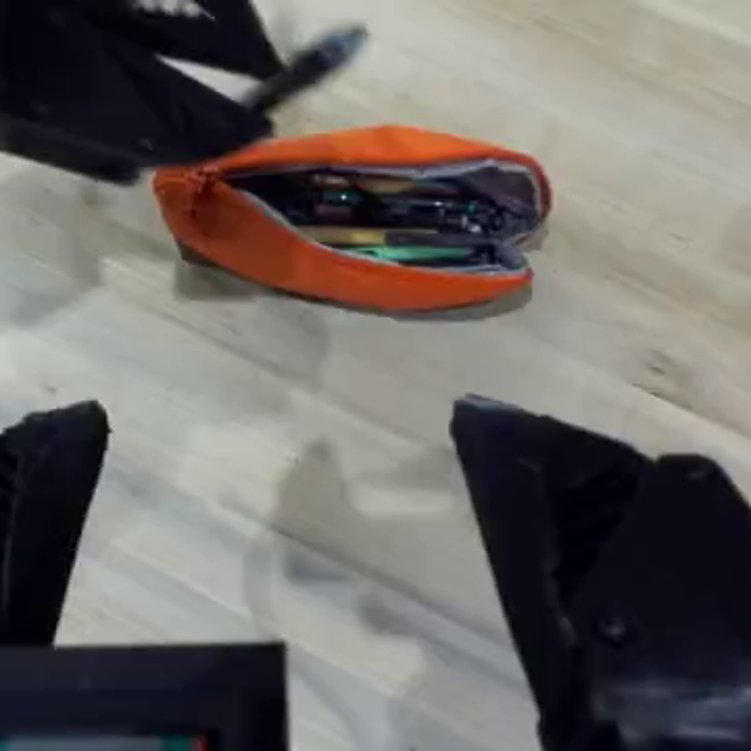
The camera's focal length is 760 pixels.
Q: Measure longest side of the orange bag at pixel <234, 230>. Give it in metres. Round it.
A: 0.22 meters
Q: Give your best guess for how wide the orange bag at pixel <234, 230> is. Give it in metres. Round it.
A: 0.10 meters
